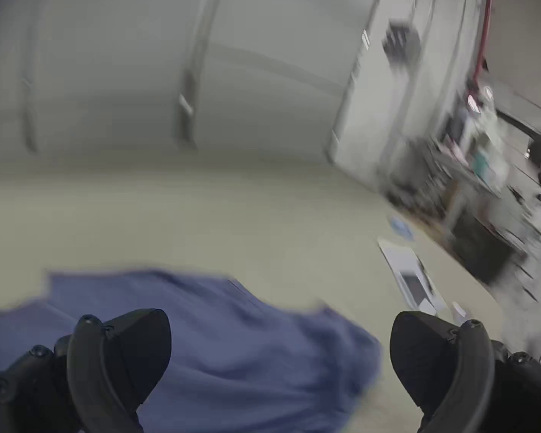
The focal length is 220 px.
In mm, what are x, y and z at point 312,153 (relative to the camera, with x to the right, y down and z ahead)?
(340, -519, 1695)

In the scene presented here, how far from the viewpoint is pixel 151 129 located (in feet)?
3.472

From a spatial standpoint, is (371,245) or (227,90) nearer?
(371,245)

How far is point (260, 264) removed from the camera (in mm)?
422

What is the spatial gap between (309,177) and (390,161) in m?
1.538

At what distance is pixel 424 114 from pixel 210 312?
2.474 metres

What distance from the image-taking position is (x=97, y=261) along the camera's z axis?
0.305 meters

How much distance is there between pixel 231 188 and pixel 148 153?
15.47 inches

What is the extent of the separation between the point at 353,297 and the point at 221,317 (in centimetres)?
26.2

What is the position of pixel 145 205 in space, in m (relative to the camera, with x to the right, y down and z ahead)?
(-0.305, -0.025, 0.470)

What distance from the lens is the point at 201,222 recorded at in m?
0.478

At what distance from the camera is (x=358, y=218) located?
70.3cm

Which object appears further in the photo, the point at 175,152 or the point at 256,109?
the point at 256,109

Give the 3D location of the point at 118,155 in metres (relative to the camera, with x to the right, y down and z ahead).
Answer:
(-0.561, -0.218, 0.648)

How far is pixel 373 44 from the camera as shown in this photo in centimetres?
175.5

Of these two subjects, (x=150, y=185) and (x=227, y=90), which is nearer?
(x=150, y=185)

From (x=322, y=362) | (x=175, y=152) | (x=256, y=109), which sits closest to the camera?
(x=322, y=362)

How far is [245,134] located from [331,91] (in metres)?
0.754

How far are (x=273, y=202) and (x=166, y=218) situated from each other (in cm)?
30.9

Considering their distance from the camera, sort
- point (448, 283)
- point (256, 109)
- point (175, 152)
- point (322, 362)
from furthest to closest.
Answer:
point (256, 109) > point (175, 152) > point (448, 283) > point (322, 362)

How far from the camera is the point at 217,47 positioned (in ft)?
3.055

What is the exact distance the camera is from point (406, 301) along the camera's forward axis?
41.9cm

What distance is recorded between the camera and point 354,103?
86.15 inches
